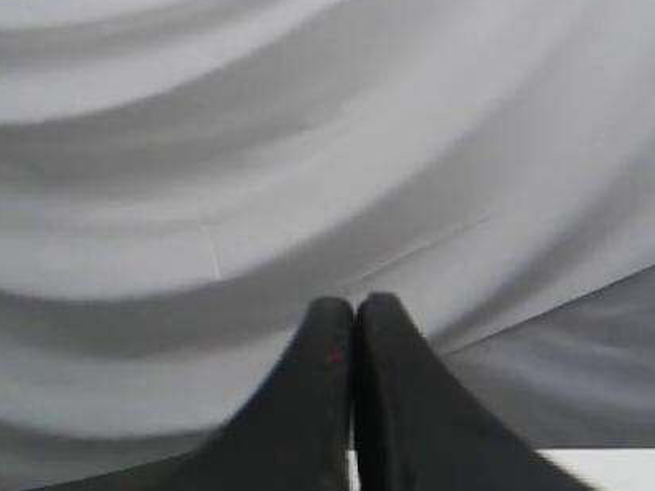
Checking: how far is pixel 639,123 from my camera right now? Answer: 57.4 cm.
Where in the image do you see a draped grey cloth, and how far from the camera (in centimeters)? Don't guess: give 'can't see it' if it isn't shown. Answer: 317,67, 54.5 cm
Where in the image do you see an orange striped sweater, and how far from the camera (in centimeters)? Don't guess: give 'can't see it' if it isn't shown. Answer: can't see it
